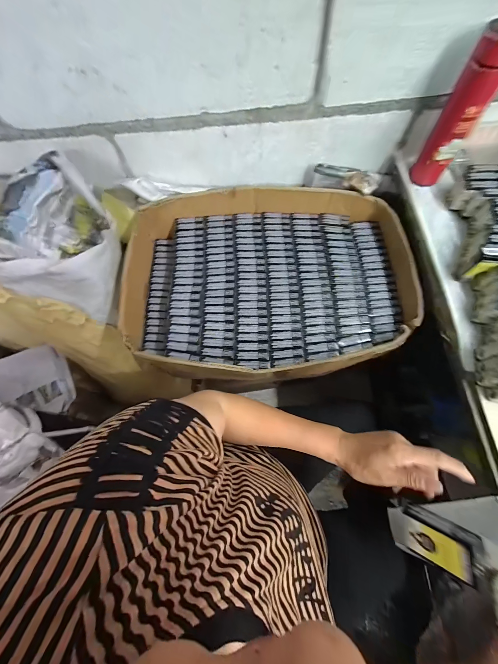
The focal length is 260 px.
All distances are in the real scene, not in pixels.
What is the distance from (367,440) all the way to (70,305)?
632 millimetres

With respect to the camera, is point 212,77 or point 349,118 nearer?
point 212,77

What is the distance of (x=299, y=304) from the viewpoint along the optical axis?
56.4cm

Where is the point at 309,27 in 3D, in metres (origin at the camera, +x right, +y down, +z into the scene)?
(0.093, -0.467, 0.392)

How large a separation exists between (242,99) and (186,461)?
1.974ft

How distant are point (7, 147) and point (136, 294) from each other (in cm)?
57.4

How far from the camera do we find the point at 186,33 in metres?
0.39

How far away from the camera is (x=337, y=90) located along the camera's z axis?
47.0cm

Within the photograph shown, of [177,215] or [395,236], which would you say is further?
[177,215]

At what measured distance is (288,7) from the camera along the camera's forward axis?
1.221 feet

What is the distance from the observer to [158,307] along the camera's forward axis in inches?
24.63

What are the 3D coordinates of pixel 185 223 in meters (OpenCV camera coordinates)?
(-0.158, -0.268, 0.634)

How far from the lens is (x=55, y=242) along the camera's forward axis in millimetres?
515

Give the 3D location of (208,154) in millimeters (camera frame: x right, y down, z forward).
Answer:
(-93, -408, 588)

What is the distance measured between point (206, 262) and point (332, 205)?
1.105 feet

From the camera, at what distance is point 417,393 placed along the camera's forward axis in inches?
38.14

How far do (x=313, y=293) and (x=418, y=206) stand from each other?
0.925 feet

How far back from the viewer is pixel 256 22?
1.258 ft

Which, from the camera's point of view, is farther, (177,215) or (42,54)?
(177,215)

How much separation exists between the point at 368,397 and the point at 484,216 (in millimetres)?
801

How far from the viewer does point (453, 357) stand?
1.440 feet
